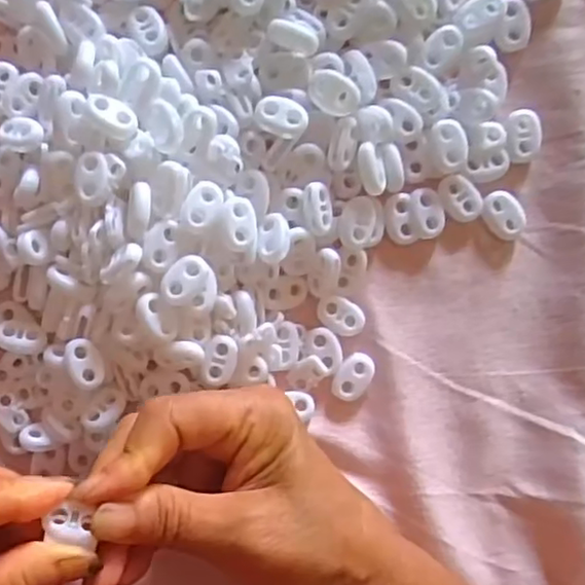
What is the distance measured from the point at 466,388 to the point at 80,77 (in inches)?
8.52

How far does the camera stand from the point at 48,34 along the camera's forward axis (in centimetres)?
29.5

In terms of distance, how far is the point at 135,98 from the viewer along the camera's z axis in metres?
0.28

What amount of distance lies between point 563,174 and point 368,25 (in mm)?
108

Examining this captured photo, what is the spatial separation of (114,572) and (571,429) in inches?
8.31

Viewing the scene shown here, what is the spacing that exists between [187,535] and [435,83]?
215mm

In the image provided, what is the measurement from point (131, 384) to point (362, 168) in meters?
0.14

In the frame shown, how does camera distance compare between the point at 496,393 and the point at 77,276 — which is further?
the point at 496,393

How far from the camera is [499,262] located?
324mm

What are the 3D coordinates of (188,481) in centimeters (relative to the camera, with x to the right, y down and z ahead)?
(-4.1, 7.6, 26.0)

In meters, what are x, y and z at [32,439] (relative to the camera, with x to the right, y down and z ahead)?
(-0.115, 0.065, 0.283)

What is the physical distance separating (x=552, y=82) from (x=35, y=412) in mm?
273

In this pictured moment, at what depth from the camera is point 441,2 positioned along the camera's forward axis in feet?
1.03

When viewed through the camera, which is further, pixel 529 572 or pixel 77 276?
pixel 529 572

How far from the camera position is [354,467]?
30.9 cm

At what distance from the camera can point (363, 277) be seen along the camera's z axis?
1.029 ft

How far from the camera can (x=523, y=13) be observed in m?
0.32

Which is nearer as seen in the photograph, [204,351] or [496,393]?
[204,351]

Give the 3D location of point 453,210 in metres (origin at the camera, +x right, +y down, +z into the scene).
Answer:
(0.070, -0.035, 0.317)

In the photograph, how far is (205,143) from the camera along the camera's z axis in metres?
0.28

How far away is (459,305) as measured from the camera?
0.32 metres
